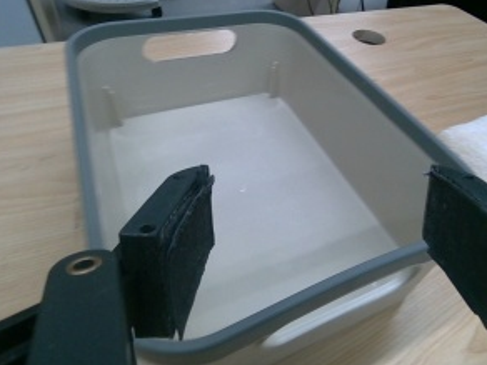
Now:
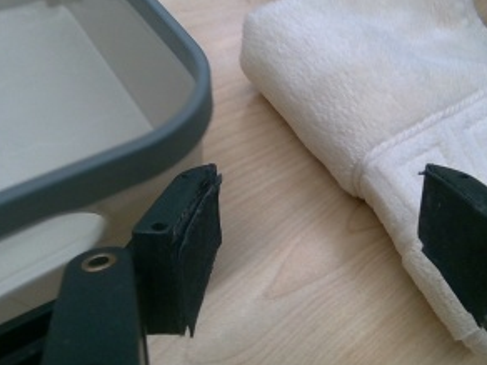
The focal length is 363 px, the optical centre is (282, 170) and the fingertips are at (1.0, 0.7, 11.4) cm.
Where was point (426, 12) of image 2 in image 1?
out of view
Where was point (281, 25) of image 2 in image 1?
[474, 144]
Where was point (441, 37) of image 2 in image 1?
out of view
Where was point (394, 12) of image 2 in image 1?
out of view
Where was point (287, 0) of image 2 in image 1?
[476, 125]
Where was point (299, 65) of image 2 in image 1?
out of view
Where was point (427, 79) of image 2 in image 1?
out of view
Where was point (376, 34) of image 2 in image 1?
out of view
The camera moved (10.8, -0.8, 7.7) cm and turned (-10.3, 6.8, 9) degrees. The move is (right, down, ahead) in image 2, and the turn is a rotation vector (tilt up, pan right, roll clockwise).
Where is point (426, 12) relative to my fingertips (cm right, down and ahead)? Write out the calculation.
In image 1: out of view, so can't triangulate
Estimated depth ≈ 24.4 cm
Right of the camera = (x − centre x) × depth ÷ focal length = (426 − 282) × 24.4 ÷ 363 = 9.7 cm
Down from the camera = (y − centre y) × depth ÷ focal length = (12 − 170) × 24.4 ÷ 363 = -10.6 cm
Offset = (right, down, depth) − fingertips = (9.7, -10.6, 24.4) − (1.0, 0.7, 11.4) = (8.7, -11.3, 13.0) cm
Would closing now pinch that exact spot? no
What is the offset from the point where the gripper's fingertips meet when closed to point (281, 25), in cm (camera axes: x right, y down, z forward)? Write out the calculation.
In image 1: (474, 144)
Lens distortion: small
Without the rotation = (474, 144) rotated by (10.3, -6.8, -9) degrees = (416, 54)
Parallax in x = 416 − 281 = 135 px
Pixels from centre = 416 − 282 = 134 px
Depth = (focal length × move right − pixels from centre × move ahead) ÷ parallax = (363 × 10.8 − 134 × 7.7) ÷ 135 = (3920.4 − 1031.8) ÷ 135 = 2888.6 ÷ 135 = 21.4 cm
Right of the camera = (x − centre x) × depth ÷ focal length = (281 − 282) × 21.4 ÷ 363 = -0.1 cm
Down from the camera = (y − centre y) × depth ÷ focal length = (25 − 170) × 21.4 ÷ 363 = -8.5 cm
Offset = (right, down, depth) − fingertips = (-0.1, -8.5, 21.4) − (1.0, 0.7, 11.4) = (-1.1, -9.2, 10.0) cm
Would closing now pinch that exact spot? no
